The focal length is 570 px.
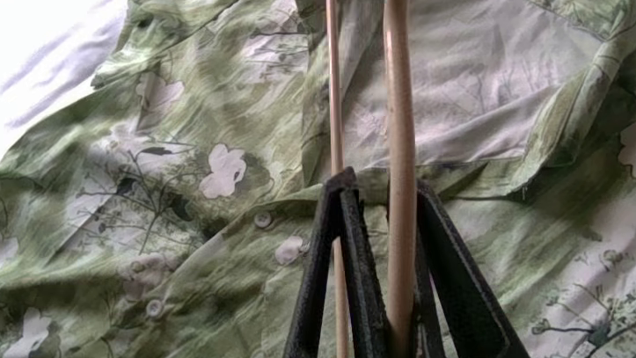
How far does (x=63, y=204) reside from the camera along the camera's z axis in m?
0.505

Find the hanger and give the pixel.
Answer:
[399,155]

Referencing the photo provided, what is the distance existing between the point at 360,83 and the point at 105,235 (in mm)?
245

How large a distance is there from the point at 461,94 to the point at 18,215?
0.405 metres

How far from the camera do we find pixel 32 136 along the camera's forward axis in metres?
0.530

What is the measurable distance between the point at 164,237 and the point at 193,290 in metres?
0.061

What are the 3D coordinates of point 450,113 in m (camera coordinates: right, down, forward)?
(0.092, -0.045, 0.391)

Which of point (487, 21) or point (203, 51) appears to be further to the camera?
point (203, 51)

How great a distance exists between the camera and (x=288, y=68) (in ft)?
1.584

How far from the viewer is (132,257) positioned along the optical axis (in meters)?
0.442

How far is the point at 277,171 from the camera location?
1.427 feet

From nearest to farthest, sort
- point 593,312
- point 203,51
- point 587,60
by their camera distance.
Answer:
1. point 593,312
2. point 587,60
3. point 203,51

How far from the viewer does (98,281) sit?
443mm

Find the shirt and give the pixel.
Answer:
(312, 243)

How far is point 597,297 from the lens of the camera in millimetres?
297

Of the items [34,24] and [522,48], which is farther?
[34,24]

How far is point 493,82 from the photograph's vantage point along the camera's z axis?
39.2cm

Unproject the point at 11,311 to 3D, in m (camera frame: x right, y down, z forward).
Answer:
(-0.259, 0.113, 0.479)

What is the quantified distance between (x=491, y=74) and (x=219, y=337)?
26.4 centimetres
